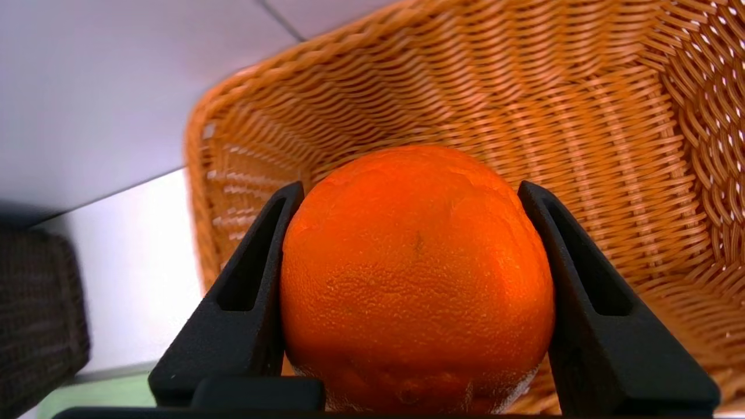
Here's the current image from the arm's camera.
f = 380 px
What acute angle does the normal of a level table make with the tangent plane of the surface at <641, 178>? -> 89 deg.
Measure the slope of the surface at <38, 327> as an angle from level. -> 71 deg.
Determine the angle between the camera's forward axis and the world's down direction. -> 20 deg.
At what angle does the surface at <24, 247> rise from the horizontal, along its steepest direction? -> 85 deg.
